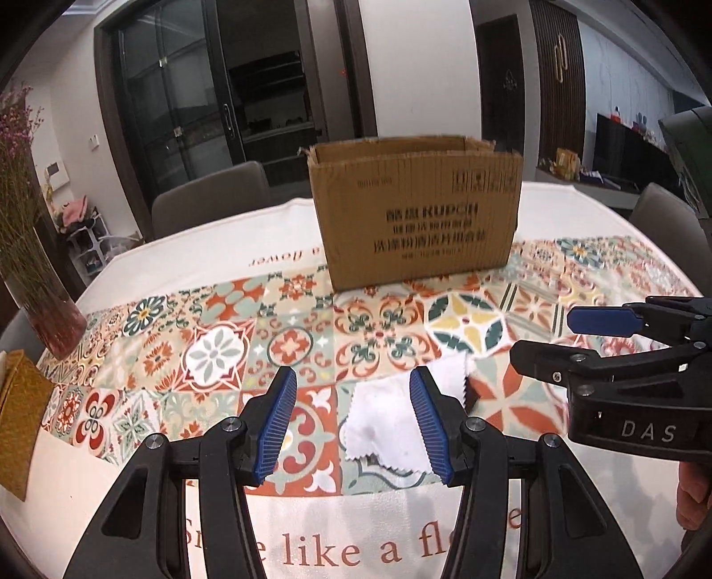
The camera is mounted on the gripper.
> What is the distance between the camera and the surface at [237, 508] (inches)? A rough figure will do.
approximately 2 in
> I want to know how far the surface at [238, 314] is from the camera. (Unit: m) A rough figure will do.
approximately 0.32 m
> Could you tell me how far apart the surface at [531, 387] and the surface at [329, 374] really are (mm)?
approximately 187 mm
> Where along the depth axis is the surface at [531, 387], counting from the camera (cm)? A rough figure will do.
approximately 20 cm
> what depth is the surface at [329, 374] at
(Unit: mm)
approximately 245 mm
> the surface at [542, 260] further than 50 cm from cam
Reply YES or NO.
NO
